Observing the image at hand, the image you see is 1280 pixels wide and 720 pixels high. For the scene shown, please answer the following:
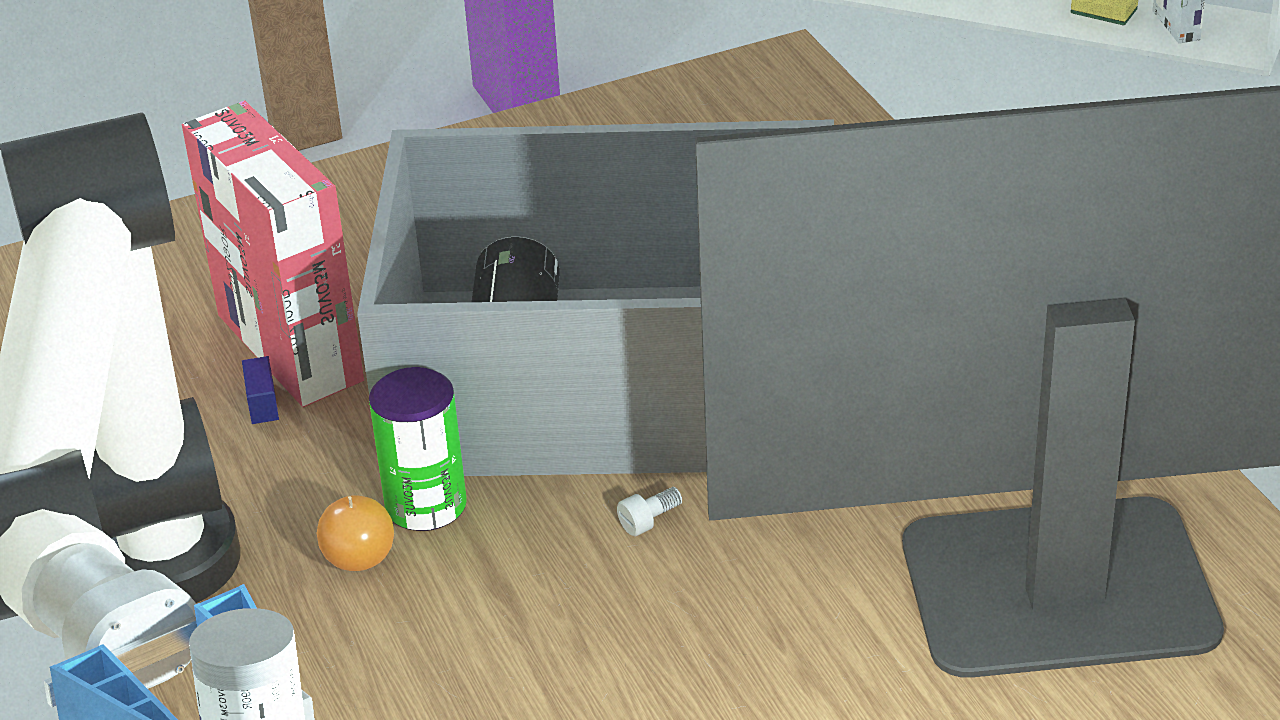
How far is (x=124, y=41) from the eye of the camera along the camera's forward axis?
375.3 centimetres

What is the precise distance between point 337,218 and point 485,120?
0.45m

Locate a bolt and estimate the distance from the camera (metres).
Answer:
(645, 510), 1.896 metres

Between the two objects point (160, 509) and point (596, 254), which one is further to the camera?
point (596, 254)

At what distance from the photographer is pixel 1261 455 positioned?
177.4 cm

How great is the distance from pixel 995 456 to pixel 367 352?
0.50 meters

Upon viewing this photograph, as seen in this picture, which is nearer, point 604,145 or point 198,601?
point 198,601

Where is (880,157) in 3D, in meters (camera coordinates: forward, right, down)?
(1.577, 0.157, -0.133)

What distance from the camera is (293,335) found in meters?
2.01

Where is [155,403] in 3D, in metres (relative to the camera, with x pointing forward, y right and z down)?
(1.749, -0.352, 0.032)

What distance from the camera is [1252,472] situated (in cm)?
285.9

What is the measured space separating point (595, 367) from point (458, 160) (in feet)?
0.92

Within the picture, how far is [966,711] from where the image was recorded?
1.75 m

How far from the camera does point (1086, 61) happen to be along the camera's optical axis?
11.766ft

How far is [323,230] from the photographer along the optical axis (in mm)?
1969

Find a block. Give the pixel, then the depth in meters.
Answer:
(260,390), 2.026 meters

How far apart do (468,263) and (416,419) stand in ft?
1.08

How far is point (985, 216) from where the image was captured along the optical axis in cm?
161.5

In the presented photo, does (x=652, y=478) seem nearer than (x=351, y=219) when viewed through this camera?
Yes
